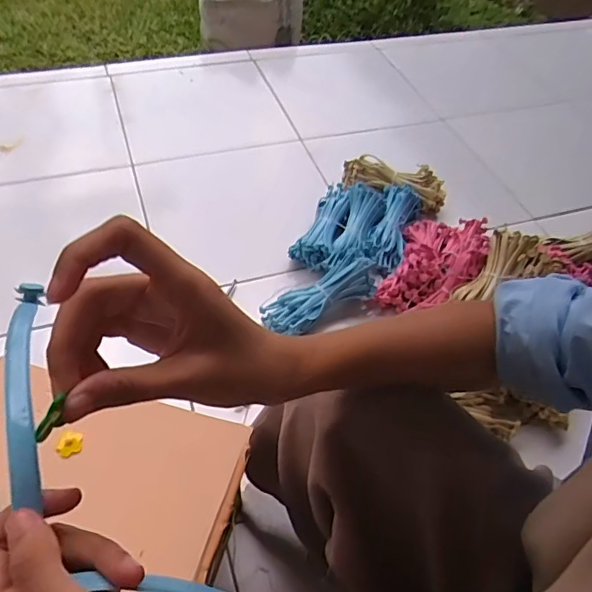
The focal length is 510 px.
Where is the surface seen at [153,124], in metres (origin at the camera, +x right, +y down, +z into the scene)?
(-0.342, -0.412, 1.230)

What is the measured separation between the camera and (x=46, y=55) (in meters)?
1.81

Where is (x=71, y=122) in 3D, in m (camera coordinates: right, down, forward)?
(-0.534, -0.412, 1.215)

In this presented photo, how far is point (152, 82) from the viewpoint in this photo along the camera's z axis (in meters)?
1.25

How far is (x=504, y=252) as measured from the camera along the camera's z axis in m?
0.77

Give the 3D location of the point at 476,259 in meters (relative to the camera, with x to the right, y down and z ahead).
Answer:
(0.278, -0.056, 0.788)

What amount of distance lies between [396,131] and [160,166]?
0.56 m

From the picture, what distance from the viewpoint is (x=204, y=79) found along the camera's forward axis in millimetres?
1325

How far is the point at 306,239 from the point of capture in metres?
0.90

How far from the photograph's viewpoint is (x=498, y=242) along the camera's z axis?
0.77 m

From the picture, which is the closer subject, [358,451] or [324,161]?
[358,451]

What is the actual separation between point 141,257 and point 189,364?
5.0cm

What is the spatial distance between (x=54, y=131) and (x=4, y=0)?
1.09 m

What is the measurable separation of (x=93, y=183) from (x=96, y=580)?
101.3cm

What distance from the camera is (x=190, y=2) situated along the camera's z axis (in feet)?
6.76

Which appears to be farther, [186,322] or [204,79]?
[204,79]

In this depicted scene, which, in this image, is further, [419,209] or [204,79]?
[204,79]

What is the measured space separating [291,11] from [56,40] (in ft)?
2.81

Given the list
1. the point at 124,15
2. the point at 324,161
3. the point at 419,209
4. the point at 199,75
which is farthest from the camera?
the point at 124,15

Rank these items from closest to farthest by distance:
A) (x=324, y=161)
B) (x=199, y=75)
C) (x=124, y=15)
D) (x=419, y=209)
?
(x=419, y=209)
(x=324, y=161)
(x=199, y=75)
(x=124, y=15)

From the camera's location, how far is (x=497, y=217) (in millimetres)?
1481

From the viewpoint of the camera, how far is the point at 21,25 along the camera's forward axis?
5.886 ft

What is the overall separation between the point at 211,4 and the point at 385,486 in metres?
1.66
